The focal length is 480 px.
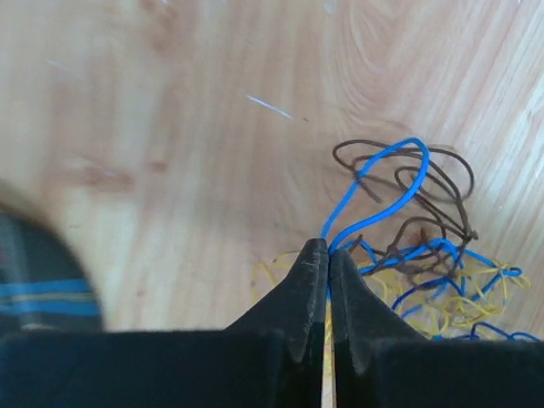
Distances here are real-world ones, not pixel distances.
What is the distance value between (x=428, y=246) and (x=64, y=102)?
19.9 cm

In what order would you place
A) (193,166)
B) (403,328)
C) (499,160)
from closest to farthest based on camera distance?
(403,328), (499,160), (193,166)

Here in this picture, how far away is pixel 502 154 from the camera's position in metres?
0.225

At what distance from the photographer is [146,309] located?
0.934 feet

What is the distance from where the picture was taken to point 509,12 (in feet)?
0.671

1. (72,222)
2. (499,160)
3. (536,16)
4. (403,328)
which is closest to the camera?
(403,328)

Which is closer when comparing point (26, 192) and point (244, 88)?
point (244, 88)

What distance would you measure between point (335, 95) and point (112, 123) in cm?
11.3

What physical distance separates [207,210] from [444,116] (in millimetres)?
130

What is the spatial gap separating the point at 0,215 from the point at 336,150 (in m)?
0.169

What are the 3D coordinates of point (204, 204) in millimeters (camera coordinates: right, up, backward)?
(-35, 0, -258)

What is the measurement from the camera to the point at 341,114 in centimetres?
23.2

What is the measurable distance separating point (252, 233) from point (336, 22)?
0.377 ft

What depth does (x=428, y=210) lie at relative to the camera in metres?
0.240

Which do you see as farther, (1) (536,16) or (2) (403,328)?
(1) (536,16)

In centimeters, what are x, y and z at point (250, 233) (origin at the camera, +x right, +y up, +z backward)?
(-1.0, -1.6, -26.0)

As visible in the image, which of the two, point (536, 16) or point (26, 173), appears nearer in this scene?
point (536, 16)

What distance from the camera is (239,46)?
0.751 ft

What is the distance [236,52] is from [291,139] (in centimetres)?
4.9

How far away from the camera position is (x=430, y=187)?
0.775 feet

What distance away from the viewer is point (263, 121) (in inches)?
9.41

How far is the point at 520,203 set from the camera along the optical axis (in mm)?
232

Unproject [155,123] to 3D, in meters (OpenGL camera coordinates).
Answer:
(-0.057, 0.040, -0.248)
